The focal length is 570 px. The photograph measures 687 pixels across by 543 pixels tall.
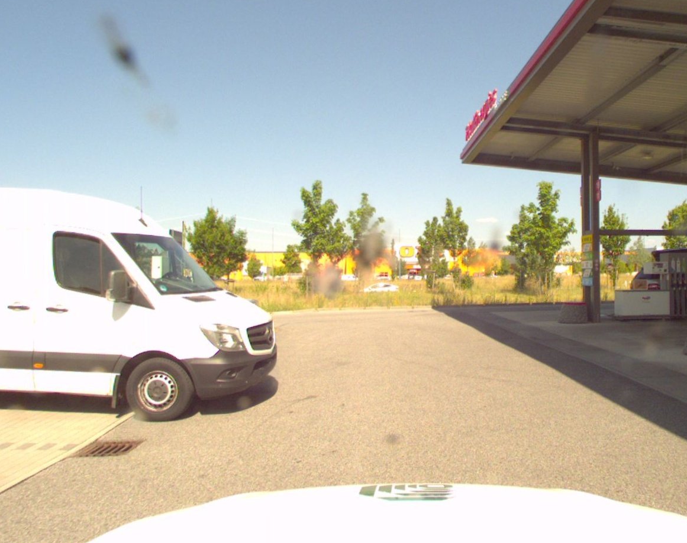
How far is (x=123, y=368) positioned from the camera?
6.55 m

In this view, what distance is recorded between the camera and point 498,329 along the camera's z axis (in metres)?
15.1

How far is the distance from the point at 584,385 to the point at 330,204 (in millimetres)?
25058

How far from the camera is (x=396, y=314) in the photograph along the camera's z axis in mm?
22918

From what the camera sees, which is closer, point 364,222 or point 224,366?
point 224,366

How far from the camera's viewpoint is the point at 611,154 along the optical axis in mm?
19625

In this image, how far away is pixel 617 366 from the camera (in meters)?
8.74

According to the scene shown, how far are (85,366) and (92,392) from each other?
34 cm

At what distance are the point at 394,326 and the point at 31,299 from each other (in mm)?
11452

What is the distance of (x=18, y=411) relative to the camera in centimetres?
705

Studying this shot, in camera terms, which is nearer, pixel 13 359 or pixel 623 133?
pixel 13 359

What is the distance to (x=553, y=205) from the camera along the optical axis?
30.4 m

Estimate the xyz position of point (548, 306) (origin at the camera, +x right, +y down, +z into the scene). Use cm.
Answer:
(938, 155, 2518)

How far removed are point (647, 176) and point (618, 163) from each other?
1.49 metres

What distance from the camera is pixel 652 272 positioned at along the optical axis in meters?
16.2

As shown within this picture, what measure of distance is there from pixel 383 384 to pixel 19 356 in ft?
14.5

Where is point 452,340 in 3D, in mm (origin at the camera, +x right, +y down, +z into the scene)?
(2542, 1557, 12926)

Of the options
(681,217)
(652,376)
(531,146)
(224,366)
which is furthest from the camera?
(681,217)

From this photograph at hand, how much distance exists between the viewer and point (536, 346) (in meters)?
11.5

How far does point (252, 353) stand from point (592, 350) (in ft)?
23.1

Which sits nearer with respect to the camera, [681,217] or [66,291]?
[66,291]

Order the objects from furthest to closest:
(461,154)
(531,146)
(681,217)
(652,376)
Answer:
(681,217) → (461,154) → (531,146) → (652,376)

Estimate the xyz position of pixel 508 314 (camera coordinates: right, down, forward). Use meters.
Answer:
(6.06, 1.55, 20.35)
